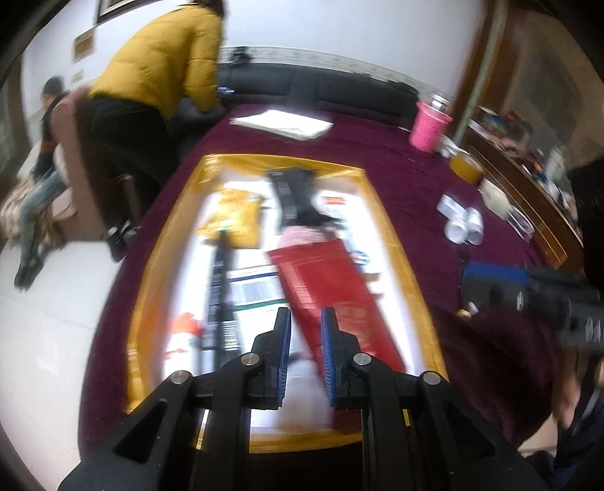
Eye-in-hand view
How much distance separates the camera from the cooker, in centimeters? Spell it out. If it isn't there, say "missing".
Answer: missing
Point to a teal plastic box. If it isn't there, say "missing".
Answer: missing
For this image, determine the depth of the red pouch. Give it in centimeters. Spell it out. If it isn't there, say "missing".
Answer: Nineteen centimetres
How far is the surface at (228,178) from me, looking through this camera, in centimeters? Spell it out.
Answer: Thirty centimetres
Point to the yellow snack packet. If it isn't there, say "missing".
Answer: (238,215)
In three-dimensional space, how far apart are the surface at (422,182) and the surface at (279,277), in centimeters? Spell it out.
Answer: Forty centimetres
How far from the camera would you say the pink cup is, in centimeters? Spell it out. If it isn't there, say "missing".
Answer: Fifty-one centimetres
